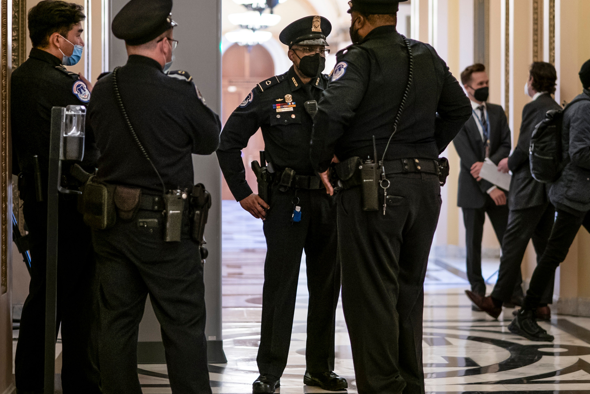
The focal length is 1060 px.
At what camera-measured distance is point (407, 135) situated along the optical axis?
3.85 metres

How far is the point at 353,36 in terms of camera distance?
13.0 ft

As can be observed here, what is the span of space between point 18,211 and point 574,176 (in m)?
2.95

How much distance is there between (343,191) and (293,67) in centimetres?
85

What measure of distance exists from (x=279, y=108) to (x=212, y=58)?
91 cm

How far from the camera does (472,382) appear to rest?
4829mm

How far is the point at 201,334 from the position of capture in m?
3.67

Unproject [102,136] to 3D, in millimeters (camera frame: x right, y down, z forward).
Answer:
(-658, -209, 3637)

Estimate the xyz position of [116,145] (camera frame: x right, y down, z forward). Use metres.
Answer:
(-0.60, -0.17, 3.58)

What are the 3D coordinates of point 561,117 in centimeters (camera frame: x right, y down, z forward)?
(149, -44, 586)

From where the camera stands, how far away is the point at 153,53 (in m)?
3.63

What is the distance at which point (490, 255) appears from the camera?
1109 centimetres

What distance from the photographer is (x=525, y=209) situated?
20.8ft

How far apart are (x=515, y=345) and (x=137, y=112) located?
3031mm

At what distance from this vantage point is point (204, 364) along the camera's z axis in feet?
12.1

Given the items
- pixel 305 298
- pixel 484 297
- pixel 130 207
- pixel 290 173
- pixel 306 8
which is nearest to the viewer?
pixel 130 207

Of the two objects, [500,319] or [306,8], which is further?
[306,8]

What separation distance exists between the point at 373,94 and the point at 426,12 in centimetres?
889

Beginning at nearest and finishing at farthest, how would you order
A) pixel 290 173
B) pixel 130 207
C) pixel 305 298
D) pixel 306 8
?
pixel 130 207 → pixel 290 173 → pixel 305 298 → pixel 306 8

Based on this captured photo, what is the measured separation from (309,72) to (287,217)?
0.62 metres

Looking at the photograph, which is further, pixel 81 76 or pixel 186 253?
pixel 81 76

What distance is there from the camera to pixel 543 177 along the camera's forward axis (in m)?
5.88

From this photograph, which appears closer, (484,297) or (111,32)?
(111,32)
